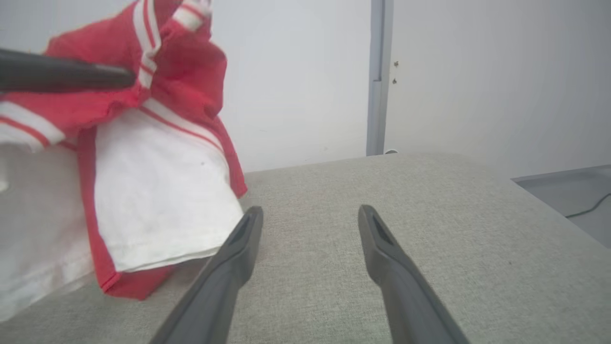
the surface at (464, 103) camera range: 628 mm
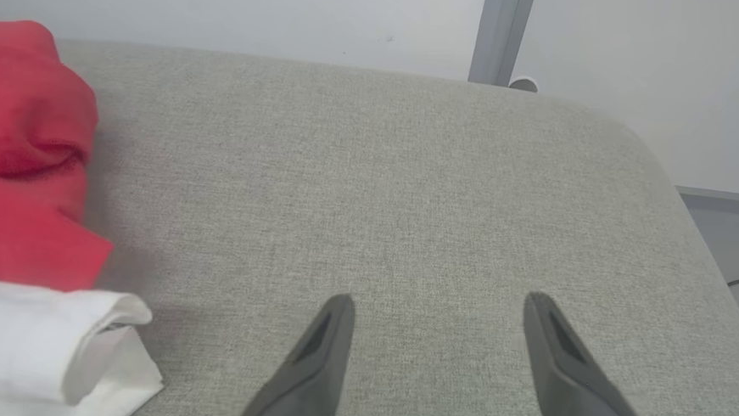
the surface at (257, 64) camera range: 349 mm
